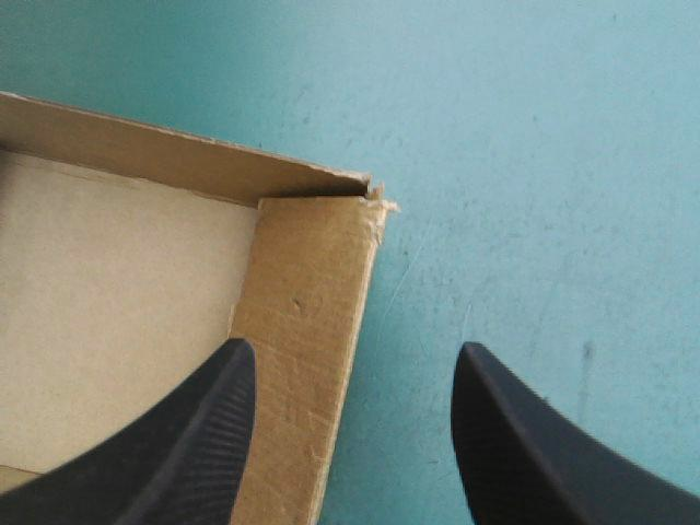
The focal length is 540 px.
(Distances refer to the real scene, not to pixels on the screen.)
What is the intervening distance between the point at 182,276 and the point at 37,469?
12.9cm

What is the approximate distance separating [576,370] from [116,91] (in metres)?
0.322

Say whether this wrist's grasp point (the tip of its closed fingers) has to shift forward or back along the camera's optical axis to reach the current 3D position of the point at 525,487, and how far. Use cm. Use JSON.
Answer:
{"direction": "back", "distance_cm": 4.4}

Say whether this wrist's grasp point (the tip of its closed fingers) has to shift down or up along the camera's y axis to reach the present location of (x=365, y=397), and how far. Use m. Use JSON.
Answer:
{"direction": "down", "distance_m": 0.060}

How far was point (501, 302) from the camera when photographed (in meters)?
0.320

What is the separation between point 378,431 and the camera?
30.9cm

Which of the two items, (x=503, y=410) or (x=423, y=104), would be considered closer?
(x=503, y=410)

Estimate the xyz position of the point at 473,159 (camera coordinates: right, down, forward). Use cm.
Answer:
(7.7, -4.8, 33.4)

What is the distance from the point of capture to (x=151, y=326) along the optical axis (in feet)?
1.026

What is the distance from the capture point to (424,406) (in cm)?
31.1

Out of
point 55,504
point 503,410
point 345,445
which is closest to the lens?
point 55,504

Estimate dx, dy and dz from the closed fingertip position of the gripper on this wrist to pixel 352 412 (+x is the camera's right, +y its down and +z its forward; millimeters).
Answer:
(1, 69, 188)

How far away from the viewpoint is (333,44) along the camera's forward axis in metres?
0.344

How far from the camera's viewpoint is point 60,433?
299 millimetres

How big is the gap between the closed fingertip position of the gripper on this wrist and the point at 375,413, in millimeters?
201

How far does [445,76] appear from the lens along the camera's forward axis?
34.2cm

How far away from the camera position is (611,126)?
1.098 feet

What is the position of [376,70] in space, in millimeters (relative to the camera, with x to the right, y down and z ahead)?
(18, -105, 341)

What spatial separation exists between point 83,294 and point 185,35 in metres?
0.170

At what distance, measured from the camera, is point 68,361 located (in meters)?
0.304

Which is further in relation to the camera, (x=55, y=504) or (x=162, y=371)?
(x=162, y=371)

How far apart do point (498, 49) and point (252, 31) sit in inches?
6.15

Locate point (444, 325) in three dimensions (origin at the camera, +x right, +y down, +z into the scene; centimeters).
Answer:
(5.6, 5.2, 31.8)

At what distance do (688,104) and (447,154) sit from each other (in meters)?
0.151

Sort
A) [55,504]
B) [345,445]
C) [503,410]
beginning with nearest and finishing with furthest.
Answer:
[55,504] → [503,410] → [345,445]

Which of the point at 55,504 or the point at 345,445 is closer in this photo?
the point at 55,504

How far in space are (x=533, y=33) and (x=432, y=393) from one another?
232 mm
